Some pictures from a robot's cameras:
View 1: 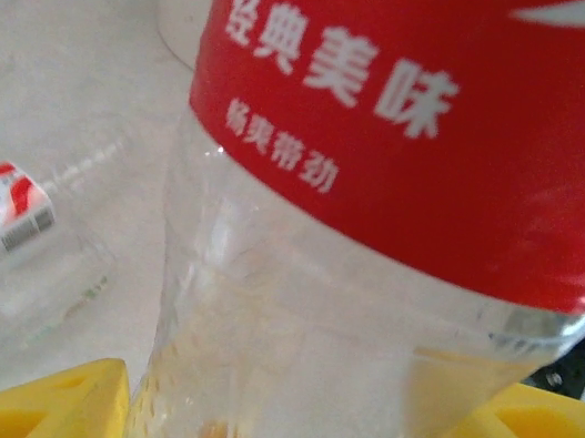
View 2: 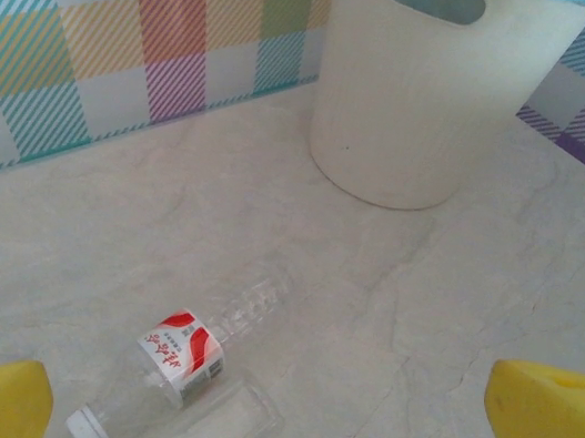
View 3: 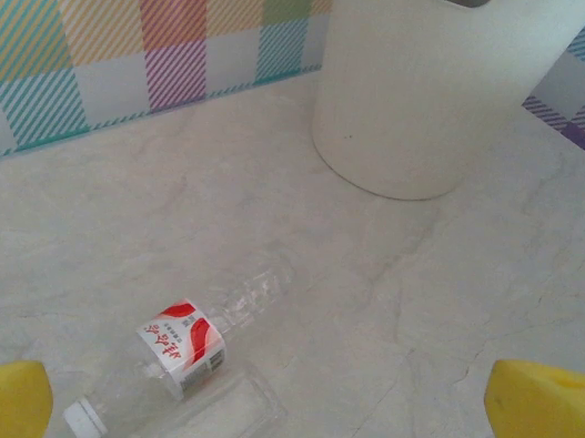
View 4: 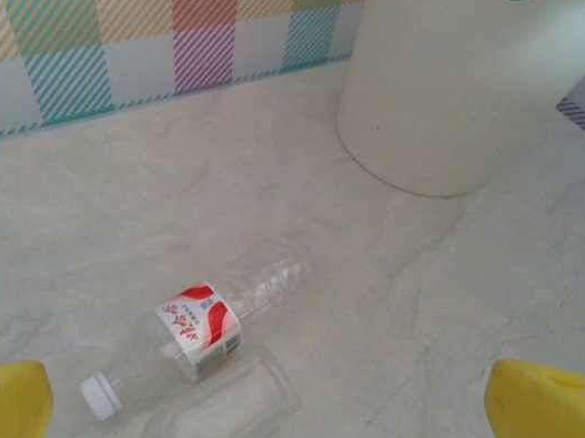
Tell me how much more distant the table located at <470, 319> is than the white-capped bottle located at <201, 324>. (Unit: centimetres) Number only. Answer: 12.3
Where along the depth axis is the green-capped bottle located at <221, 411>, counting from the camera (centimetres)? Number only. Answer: 30.7
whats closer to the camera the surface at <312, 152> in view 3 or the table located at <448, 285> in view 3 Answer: table located at <448, 285> in view 3
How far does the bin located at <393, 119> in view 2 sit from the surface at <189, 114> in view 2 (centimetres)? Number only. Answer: 32.7
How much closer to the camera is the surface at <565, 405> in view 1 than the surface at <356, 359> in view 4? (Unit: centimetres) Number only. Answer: 33.3
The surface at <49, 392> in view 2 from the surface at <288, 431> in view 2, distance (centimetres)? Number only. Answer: 32.2
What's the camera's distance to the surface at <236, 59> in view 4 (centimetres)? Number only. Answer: 61.7
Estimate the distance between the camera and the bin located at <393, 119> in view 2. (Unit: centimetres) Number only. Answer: 45.6
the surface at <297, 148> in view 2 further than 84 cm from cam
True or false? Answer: False.
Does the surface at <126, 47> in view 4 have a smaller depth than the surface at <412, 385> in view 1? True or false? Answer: False.
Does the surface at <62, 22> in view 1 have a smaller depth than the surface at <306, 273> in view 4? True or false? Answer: False.
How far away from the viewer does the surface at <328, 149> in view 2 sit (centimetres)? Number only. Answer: 55.2
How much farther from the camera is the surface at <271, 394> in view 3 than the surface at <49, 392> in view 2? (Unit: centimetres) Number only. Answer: 23.4
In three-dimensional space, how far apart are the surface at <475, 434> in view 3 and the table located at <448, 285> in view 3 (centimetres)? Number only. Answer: 15.1
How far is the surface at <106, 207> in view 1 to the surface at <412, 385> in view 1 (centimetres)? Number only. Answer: 38.8
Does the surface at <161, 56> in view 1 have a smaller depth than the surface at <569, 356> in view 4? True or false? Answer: False.
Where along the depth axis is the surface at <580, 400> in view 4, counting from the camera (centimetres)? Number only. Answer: 7.4
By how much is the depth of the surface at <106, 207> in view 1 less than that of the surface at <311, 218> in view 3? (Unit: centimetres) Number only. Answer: 10.9
